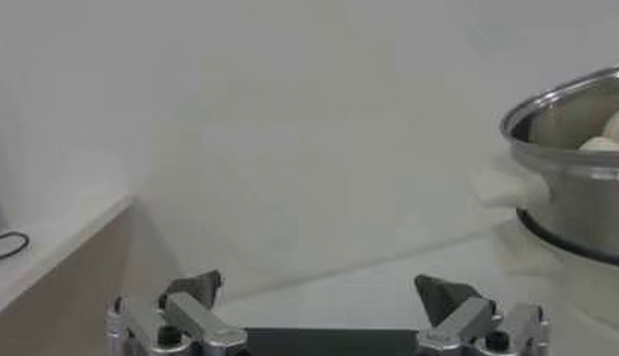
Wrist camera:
In camera coordinates, pixel <97, 268> has a depth of 31.0 inches.
The actual distance between pixel <97, 268> and pixel <232, 229> is close to 9.2 inches.
Measured from the camera, pixel <232, 229> is 29.7 inches away.
The camera is separated from pixel <607, 58> by 25.2 inches.
